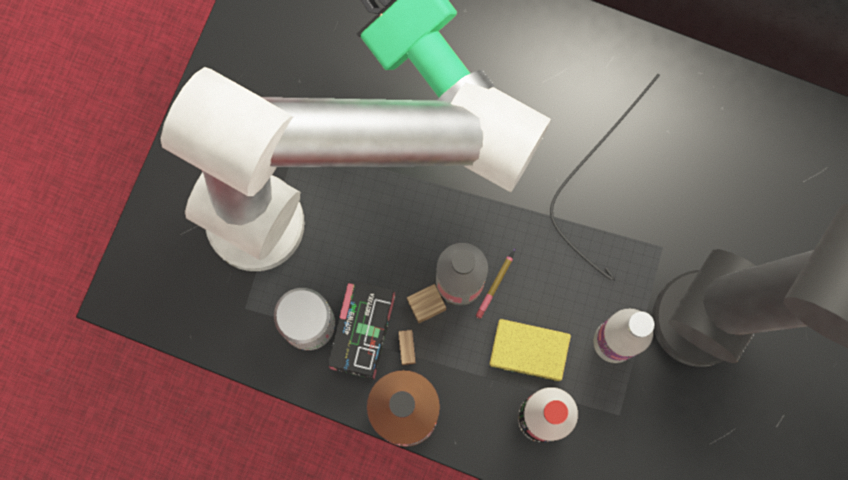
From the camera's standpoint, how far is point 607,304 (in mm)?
1865

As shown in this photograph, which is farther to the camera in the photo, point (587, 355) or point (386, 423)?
point (587, 355)

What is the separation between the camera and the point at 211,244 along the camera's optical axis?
1847 mm

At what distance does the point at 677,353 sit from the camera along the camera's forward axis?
1.820 metres

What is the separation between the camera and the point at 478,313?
1854 mm

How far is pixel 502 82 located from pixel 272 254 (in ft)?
1.363

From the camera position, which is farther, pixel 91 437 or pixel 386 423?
pixel 91 437

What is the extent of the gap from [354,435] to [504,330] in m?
0.897

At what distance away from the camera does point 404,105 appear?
156.3 centimetres

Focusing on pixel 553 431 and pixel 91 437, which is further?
pixel 91 437

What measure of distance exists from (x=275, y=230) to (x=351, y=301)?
14.8 centimetres

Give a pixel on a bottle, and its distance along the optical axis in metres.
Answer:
(403, 408), 1.532 metres

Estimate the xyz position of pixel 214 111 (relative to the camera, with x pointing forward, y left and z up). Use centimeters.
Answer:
(144.5, 22.8, 14.0)

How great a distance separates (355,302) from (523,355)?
0.244 metres

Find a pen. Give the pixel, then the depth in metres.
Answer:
[495, 285], 1.860 metres

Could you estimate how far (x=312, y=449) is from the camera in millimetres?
2648

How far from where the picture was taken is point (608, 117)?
191.1 centimetres

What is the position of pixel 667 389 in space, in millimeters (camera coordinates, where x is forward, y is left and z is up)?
(1845, -339, -208)

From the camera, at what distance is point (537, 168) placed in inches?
74.73
